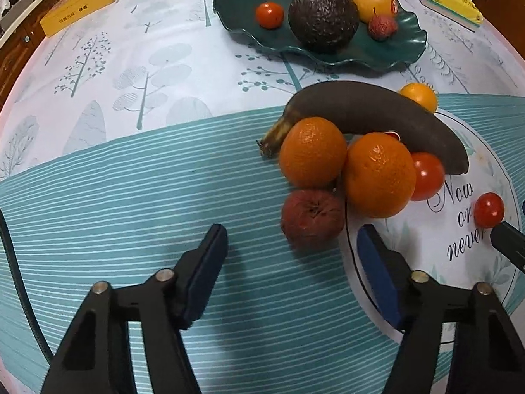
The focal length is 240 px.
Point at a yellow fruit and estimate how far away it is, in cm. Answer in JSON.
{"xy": [372, 2], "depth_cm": 20.3}
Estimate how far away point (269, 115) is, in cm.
16.6
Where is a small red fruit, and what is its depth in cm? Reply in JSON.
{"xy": [382, 27], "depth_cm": 20.0}
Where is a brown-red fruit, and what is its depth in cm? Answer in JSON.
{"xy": [312, 219], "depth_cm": 11.0}
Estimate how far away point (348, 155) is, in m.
0.124
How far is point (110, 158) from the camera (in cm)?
14.0
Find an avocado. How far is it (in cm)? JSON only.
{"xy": [324, 18], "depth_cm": 15.7}
